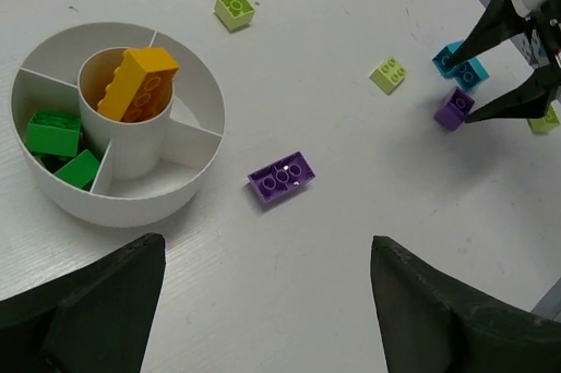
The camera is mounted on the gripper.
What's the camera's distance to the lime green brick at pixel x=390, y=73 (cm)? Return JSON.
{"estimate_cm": 52.6}
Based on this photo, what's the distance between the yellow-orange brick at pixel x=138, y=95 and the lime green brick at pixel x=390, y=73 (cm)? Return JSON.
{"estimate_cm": 34.2}
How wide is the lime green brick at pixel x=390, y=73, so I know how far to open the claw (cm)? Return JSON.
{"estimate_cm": 3.3}
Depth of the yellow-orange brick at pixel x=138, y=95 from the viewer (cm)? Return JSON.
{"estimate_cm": 28.7}
